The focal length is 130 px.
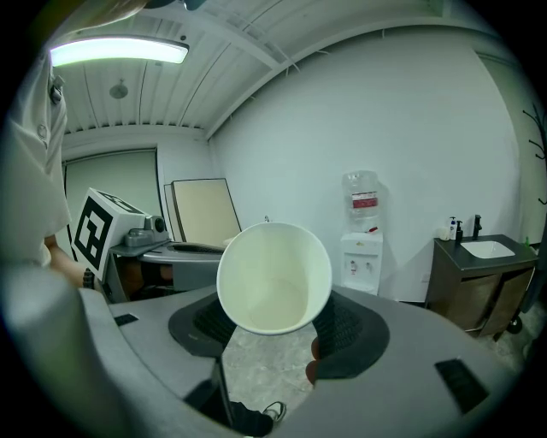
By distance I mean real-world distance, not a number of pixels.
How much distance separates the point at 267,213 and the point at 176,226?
1.407 meters

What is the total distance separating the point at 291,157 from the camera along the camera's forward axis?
4.289 ft

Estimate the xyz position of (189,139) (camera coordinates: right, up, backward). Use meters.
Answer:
(-1.645, 1.521, -2.005)

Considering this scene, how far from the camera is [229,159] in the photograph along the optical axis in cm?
200.0

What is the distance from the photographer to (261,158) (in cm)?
157.0

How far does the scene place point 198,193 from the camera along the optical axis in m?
1.795

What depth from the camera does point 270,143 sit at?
1.430 meters

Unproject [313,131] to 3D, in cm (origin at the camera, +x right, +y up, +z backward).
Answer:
(37.5, 83.7, -108.9)

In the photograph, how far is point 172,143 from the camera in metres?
1.788

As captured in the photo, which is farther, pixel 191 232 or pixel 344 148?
pixel 191 232

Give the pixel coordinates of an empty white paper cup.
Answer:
[273, 277]

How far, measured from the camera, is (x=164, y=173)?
1.704 metres

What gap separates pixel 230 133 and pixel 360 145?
6.369 ft

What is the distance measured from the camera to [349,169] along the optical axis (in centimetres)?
97.4

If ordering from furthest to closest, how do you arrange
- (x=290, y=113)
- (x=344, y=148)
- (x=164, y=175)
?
(x=164, y=175)
(x=290, y=113)
(x=344, y=148)

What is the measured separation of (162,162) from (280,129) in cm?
199.6

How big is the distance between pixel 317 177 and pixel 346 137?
447 millimetres

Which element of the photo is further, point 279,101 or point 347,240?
point 279,101
